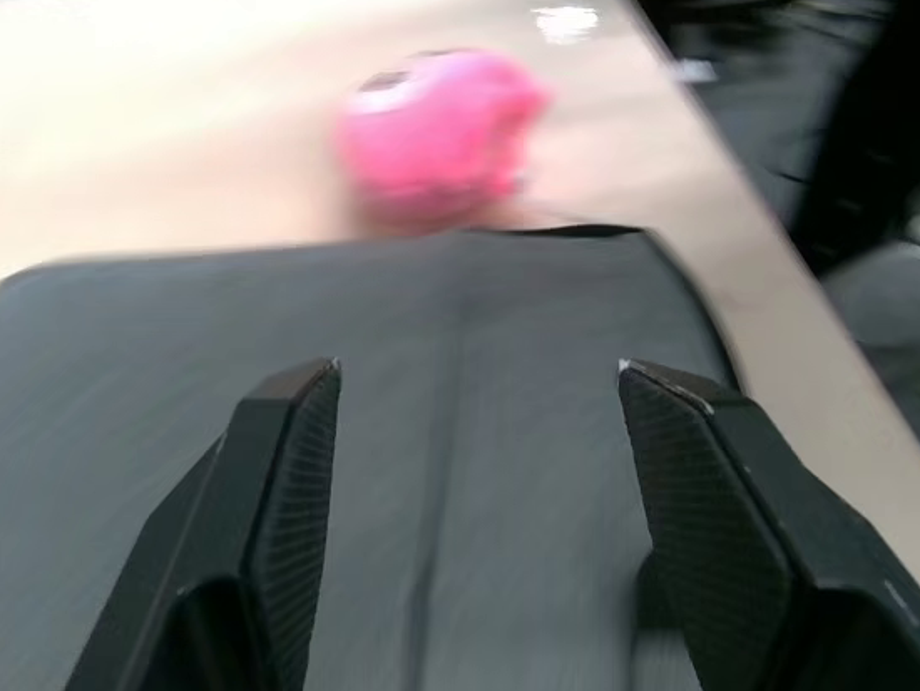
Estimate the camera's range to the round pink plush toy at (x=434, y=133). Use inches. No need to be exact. Approx. 10 in
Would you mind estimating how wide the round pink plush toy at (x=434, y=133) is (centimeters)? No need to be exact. Approx. 9 cm
